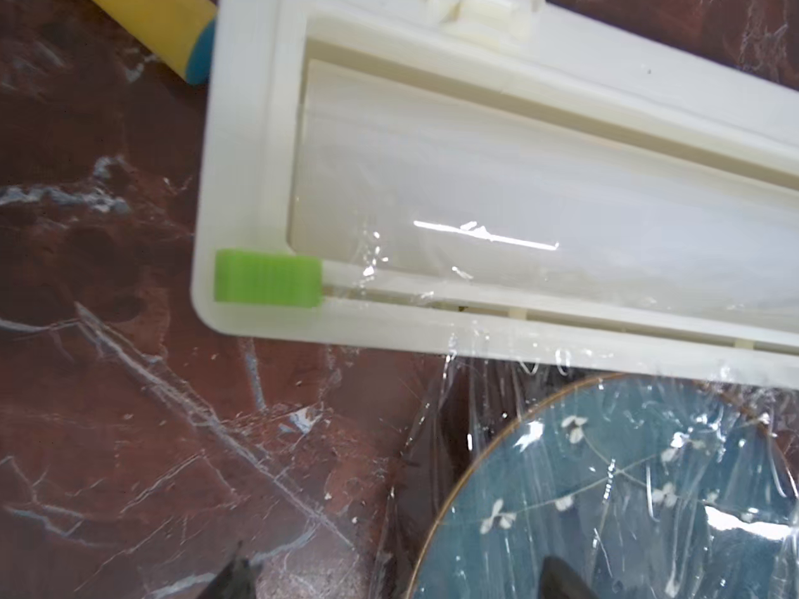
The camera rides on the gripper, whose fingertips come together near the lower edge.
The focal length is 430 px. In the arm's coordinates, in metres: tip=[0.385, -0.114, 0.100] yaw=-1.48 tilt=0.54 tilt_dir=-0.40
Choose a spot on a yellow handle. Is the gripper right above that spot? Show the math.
Yellow handle: at (151, 0)
Going straight down, the gripper lands at: (340, 467)
Error right in the picture ≈ -0.064 m
Error up in the picture ≈ 0.152 m
Picture right, in the arm's axes = (cos(yaw), sin(yaw)) = (cos(-1.48), sin(-1.48)) = (0.091, -0.996)
Picture up, in the arm's axes = (-sin(yaw), cos(yaw)) = (0.996, 0.091)
Move = error right × picture right + error up × picture up = -0.064 × (0.091, -0.996) + 0.152 × (0.996, 0.091) = (0.146, 0.078) m
Goal = tip + move = (0.385, -0.114) + (0.146, 0.078) = (0.531, -0.036) m
Length of the move = √(0.146² + 0.078²) = 0.166 m
Lined up (within 0.02 m)? 0.166 ≥ 0.02, so no
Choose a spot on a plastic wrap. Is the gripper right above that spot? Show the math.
Plastic wrap: at (678, 483)
Going straight down, the gripper lands at: (340, 467)
Error right in the picture ≈ 0.166 m
Error up in the picture ≈ -0.017 m
Picture right, in the arm's axes = (cos(yaw), sin(yaw)) = (cos(-1.48), sin(-1.48)) = (0.091, -0.996)
Picture up, in the arm's axes = (-sin(yaw), cos(yaw)) = (0.996, 0.091)
Move = error right × picture right + error up × picture up = 0.166 × (0.091, -0.996) + (-0.017) × (0.996, 0.091) = (-0.002, -0.167) m
Goal = tip + move = (0.385, -0.114) + (-0.002, -0.167) = (0.383, -0.281) m
Length of the move = √((-0.002)² + (-0.167)²) = 0.167 m
Lined up (within 0.02 m)? 0.167 ≥ 0.02, so no
